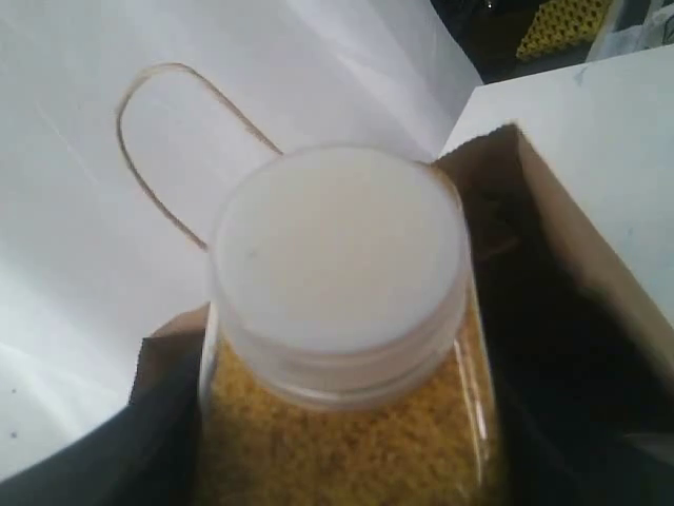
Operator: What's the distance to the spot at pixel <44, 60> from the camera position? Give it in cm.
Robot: Around 46.5 cm.
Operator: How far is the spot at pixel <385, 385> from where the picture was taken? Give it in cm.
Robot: Around 7.9 cm.
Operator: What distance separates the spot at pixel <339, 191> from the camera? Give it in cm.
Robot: Around 9.0 cm.
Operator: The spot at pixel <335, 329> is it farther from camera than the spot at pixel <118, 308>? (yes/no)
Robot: No.
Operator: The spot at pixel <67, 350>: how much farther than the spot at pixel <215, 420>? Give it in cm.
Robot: Around 40.3 cm.
